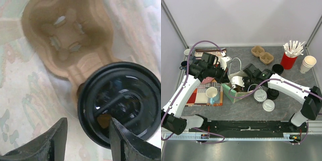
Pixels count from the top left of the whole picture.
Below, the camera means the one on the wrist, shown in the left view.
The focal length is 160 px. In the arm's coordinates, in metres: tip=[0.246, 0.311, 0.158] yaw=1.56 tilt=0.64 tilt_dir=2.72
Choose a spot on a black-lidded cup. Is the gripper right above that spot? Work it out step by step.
Black-lidded cup: pixel (122, 104)
Going straight down, the gripper lands at: (86, 119)
Gap right in the picture: about 0.035 m
Gap up in the picture: about 0.013 m
Picture right, in the arm's axes = (cos(yaw), sin(yaw)) = (cos(1.56), sin(1.56)) = (0.011, 1.000)
Picture up, in the arm's axes = (-sin(yaw), cos(yaw)) = (-1.000, 0.011)
Move = gap right * picture right + gap up * picture up = 0.035 * (0.011, 1.000) + 0.013 * (-1.000, 0.011) = (-0.013, 0.035) m
Goal = tip + move = (0.246, 0.311) + (-0.013, 0.035) = (0.233, 0.346) m
Distance to move = sqrt((-0.013)^2 + 0.035^2) = 0.037 m
Lined up (within 0.02 m)? 0.037 >= 0.02, so no
